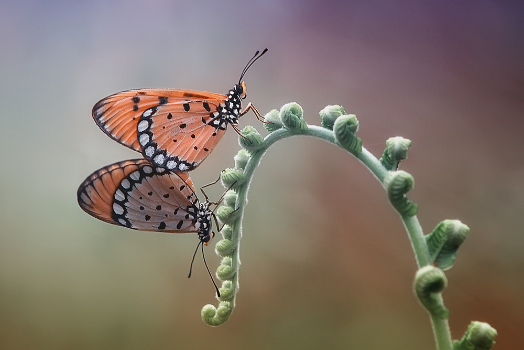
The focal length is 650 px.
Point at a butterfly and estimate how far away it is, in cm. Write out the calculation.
Location: (173, 121)
Opposite edges: (102, 129), (258, 112)
Size in the image = sqrt((258 - 102)^2 + (129 - 112)^2) = 157 px
Real size ≈ 3.3 cm
Distance from the camera = focal length * real size / size in the image = 650 * 3.3 / 157 = 13.7 cm
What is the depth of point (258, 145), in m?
0.125
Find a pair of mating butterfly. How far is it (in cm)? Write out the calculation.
Location: (165, 156)
Opposite edges: (113, 223), (265, 49)
Size in the image = sqrt((265 - 113)^2 + (223 - 49)^2) = 231 px
Real size ≈ 4.9 cm
Distance from the camera = focal length * real size / size in the image = 650 * 4.9 / 231 = 13.8 cm
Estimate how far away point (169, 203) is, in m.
0.136
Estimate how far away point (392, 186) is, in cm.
10.6
